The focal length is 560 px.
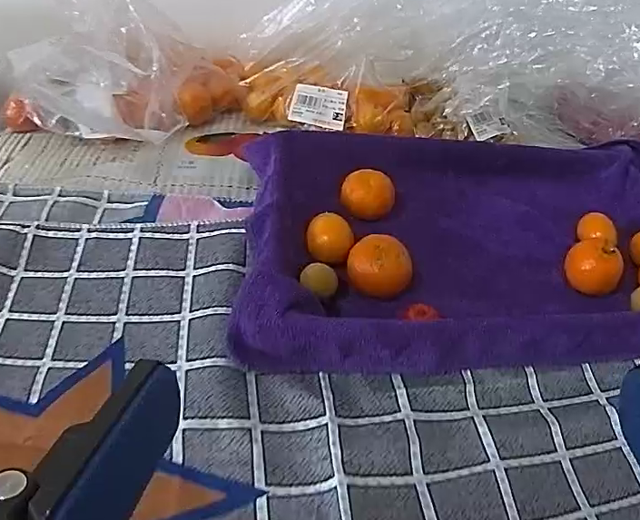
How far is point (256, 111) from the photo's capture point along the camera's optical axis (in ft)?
1.711

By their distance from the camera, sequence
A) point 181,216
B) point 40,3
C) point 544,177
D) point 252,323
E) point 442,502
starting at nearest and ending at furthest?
point 442,502
point 252,323
point 181,216
point 544,177
point 40,3

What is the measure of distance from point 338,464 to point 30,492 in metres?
0.216

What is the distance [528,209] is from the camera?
1.449ft

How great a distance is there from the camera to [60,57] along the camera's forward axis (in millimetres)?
383

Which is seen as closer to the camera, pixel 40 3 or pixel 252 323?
pixel 252 323

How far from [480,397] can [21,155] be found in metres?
0.436

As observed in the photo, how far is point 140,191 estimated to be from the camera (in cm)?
43.2

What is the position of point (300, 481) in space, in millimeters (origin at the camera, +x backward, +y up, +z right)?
(-267, -112, -13)

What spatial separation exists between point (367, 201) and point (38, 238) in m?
0.248

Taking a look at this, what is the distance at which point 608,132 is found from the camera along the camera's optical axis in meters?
0.497

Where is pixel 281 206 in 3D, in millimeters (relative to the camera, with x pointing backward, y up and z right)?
(-376, 36, -26)

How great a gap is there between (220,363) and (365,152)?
0.736ft

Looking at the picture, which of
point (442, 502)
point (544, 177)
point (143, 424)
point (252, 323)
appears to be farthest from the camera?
point (544, 177)

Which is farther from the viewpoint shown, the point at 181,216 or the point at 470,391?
the point at 181,216

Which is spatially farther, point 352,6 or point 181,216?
point 352,6

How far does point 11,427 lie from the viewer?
0.868 ft

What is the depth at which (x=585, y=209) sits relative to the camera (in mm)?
453

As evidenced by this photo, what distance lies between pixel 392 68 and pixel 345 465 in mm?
381

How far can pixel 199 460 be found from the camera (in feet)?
0.885

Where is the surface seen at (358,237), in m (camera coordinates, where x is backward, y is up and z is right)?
(-0.402, 0.016, 0.027)

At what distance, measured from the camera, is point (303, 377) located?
31.5cm

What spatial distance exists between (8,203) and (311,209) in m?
0.248
